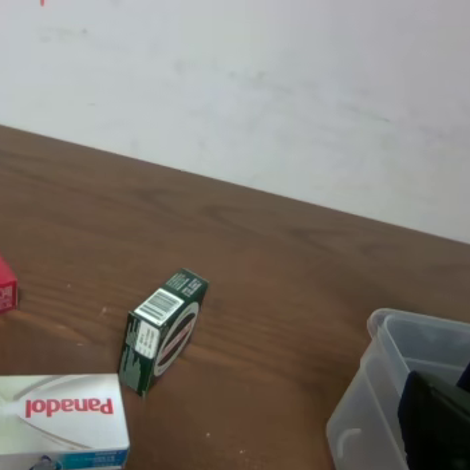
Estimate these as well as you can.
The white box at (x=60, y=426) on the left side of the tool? Yes
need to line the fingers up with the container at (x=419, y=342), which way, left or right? right
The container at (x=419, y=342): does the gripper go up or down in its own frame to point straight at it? down
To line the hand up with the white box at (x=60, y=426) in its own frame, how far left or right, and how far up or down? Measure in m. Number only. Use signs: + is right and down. (-0.064, 0.116)
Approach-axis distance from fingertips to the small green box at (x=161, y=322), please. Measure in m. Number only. 0.141
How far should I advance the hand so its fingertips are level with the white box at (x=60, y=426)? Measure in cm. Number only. 9.1
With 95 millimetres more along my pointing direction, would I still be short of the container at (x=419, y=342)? Yes
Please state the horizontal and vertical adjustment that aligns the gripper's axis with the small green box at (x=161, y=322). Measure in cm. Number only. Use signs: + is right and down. (-1.3, 8.5)
